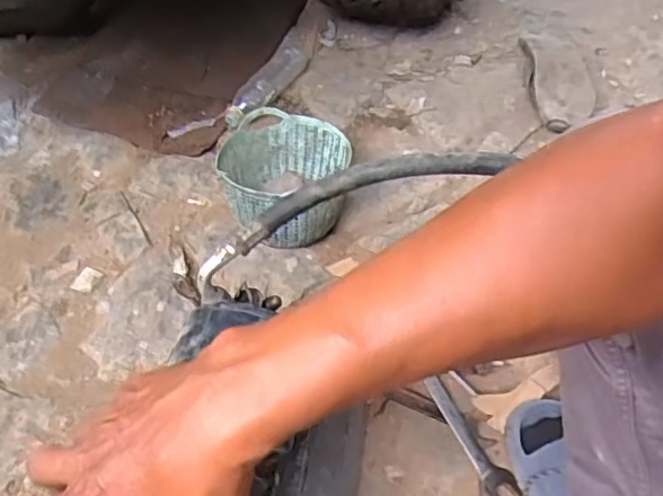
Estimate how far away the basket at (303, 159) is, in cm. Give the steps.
Edge pixels: (278, 108), (278, 248)
Actual size ≈ 20.8 cm
Size in pixels = 248 - 108 = 140 px
Focal length ≈ 630 px
Distance = focal length * actual size / size in pixels = 630 * 20.8 / 140 = 93.6 cm
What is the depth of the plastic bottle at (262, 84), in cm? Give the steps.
Edge pixels: (309, 37), (229, 129)
Actual size ≈ 22.2 cm
Size in pixels = sqrt((309 - 229)^2 + (129 - 37)^2) = 122 px
Distance = focal length * actual size / size in pixels = 630 * 22.2 / 122 = 114.6 cm
